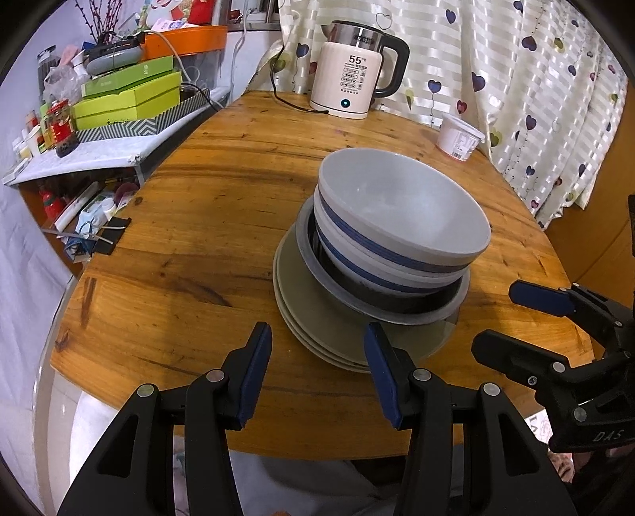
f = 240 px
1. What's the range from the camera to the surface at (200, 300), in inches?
I'd estimate 7 in.
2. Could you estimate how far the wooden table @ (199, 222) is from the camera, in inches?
Approximately 9 in.
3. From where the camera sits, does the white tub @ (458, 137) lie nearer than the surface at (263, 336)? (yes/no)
no
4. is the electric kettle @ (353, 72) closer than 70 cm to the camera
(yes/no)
yes
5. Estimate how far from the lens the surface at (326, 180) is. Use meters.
Estimated at 0.13 m.
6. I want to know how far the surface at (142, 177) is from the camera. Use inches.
Approximately 14 in.
